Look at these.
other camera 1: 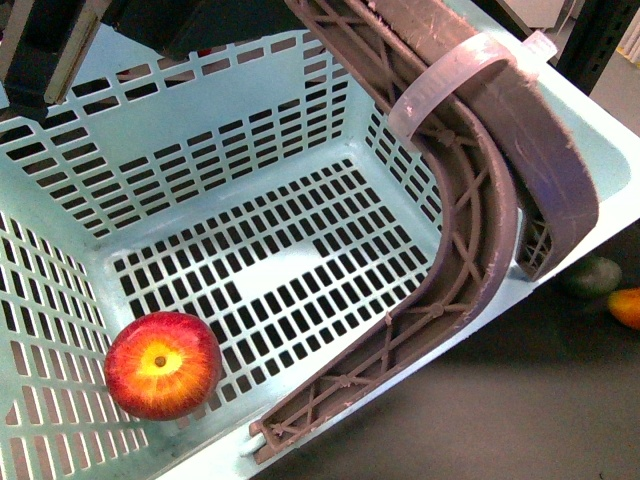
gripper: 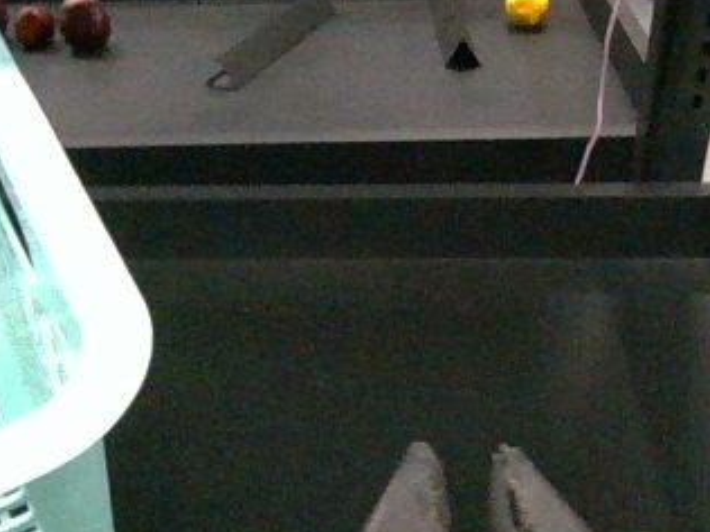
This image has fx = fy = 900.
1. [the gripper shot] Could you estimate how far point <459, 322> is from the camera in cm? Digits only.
78.6
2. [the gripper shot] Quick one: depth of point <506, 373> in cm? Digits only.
72.7
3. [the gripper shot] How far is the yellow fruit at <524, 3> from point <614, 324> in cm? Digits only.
73.9
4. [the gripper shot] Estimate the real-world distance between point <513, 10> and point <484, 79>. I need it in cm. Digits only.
22.5
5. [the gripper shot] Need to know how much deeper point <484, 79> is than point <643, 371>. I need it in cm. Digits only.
49.1
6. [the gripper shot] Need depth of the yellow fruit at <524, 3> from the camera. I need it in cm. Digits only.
135.7
